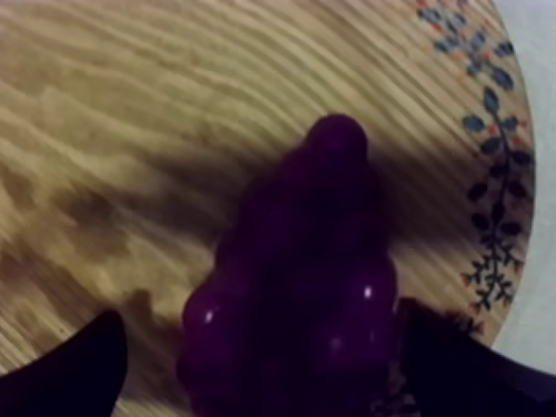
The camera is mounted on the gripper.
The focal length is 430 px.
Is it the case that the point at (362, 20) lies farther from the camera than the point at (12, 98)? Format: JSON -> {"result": false}
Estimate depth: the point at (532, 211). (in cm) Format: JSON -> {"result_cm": 14.7}
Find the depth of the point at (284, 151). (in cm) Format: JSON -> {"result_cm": 15.2}
